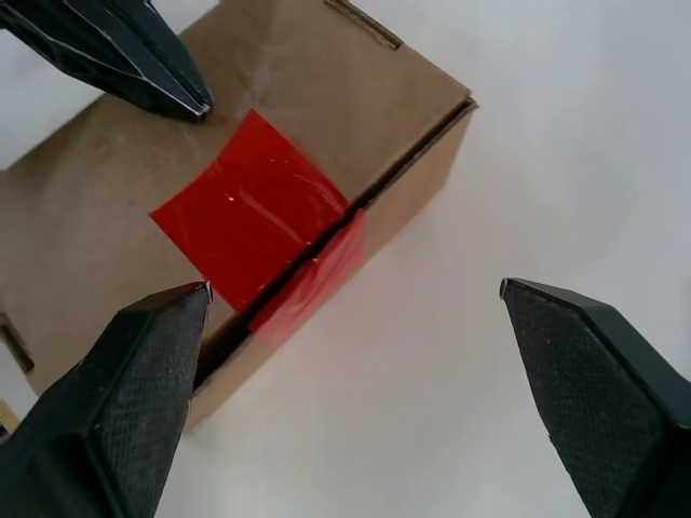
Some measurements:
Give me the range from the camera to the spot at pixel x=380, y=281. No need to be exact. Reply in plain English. That's 17 centimeters.
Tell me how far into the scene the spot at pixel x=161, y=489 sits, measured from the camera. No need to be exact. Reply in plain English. About 7 centimeters.
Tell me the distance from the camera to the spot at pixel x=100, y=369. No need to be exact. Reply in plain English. 6 centimeters.
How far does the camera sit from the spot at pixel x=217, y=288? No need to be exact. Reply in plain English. It's roughly 11 centimeters from the lens.
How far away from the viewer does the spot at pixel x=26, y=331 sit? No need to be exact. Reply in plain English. About 11 centimeters from the camera.
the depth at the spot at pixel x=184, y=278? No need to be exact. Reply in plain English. Somewhere near 11 centimeters.
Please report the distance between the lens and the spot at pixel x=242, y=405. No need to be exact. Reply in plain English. 16 centimeters from the camera.
